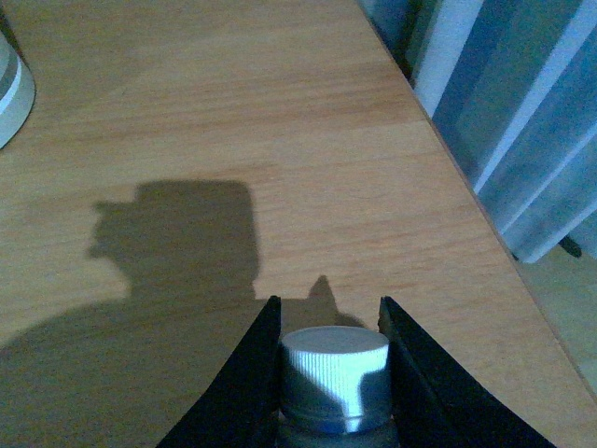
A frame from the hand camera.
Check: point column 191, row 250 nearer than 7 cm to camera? no
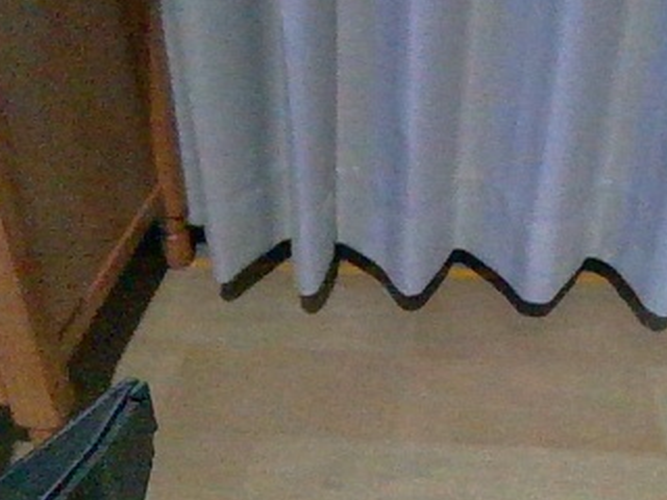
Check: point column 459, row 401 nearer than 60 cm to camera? no
